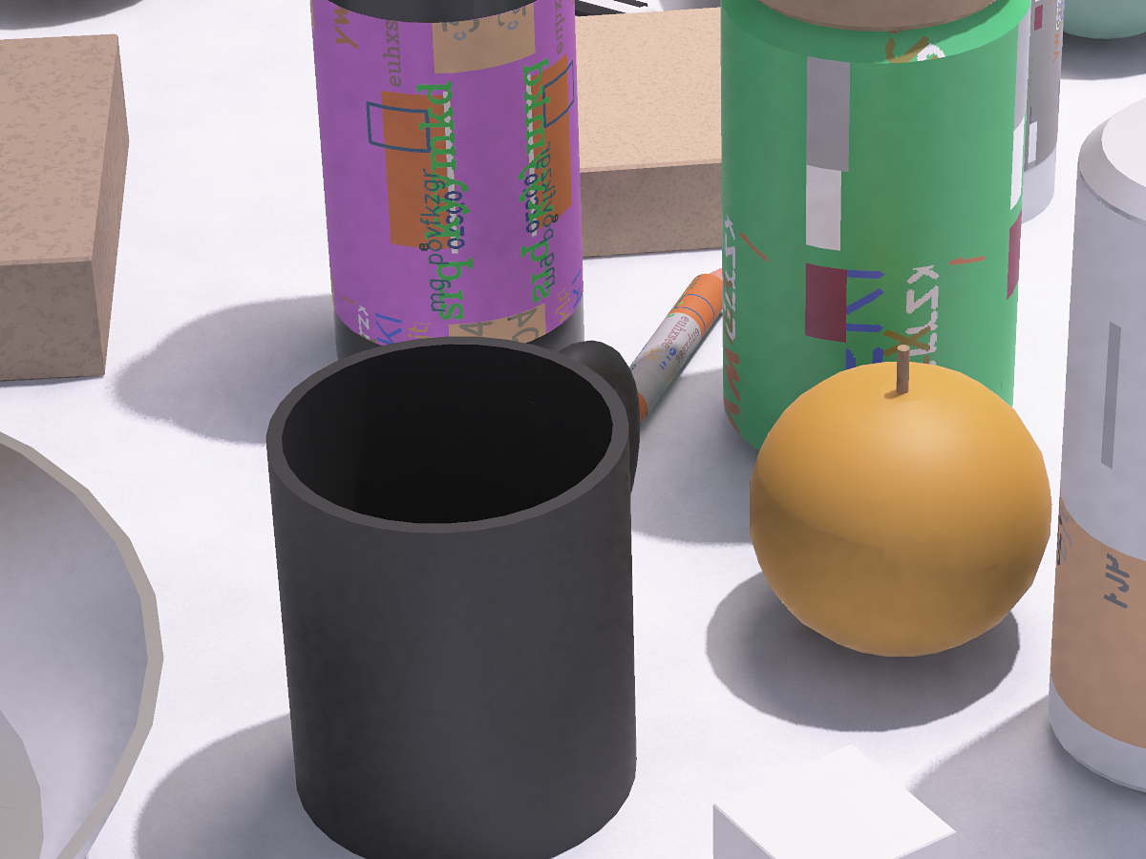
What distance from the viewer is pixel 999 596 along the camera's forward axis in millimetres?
726

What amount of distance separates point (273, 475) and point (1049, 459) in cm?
21.5

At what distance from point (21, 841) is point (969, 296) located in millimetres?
235

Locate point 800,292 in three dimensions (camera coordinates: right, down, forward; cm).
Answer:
(4.9, -3.0, 77.5)

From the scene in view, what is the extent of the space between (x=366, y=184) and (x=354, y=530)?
6.73 inches

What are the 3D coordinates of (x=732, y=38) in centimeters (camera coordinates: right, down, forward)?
(3.4, -8.3, 76.0)

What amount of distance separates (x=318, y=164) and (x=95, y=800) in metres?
0.31

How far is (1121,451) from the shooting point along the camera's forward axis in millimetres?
666

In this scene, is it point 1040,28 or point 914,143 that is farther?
point 1040,28

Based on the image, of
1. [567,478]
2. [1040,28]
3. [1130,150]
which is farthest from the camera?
[1040,28]

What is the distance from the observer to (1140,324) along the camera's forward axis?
64.9 centimetres

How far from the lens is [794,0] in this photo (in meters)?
0.74

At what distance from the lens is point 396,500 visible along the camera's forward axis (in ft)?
2.37

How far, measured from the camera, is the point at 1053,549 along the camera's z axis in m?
0.78

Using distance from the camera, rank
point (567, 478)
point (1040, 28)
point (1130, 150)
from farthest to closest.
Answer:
point (1040, 28)
point (567, 478)
point (1130, 150)

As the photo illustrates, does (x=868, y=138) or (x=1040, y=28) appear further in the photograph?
(x=1040, y=28)

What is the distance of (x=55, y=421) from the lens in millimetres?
835

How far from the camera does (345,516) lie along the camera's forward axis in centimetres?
65.6

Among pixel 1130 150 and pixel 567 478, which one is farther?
pixel 567 478

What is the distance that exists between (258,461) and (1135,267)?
0.25 metres

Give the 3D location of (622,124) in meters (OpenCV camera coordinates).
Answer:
(0.012, -0.076, 0.897)

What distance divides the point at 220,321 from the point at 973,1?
221 mm

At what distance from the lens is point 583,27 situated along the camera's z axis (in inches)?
37.14
